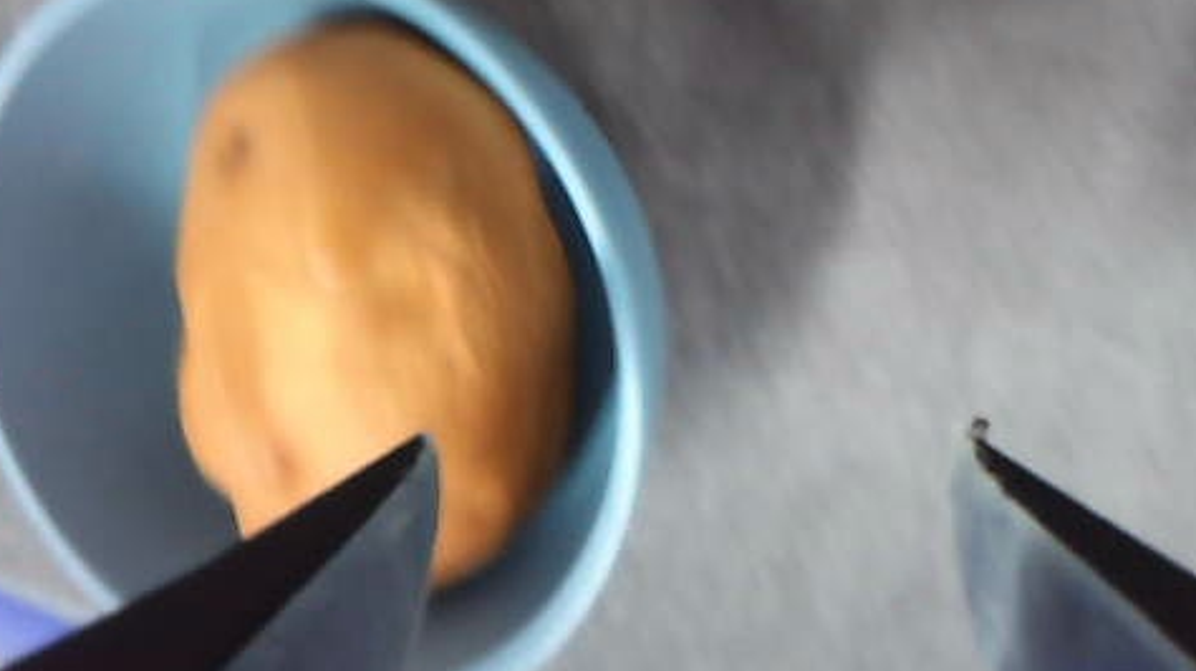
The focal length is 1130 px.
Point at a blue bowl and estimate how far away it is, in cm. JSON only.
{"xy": [69, 185], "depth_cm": 19.9}
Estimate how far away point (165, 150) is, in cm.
21.0
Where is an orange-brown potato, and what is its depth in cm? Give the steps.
Position in the image: (377, 296)
Edges: (182, 302), (574, 302)
Span in the image = 574 - 182 = 392 px
Physical span ≈ 6.1 cm
Depth = focal length * physical span / span in the image = 1130 * 6.1 / 392 = 17.6 cm
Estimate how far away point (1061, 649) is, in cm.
10.6
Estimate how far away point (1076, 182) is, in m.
0.188
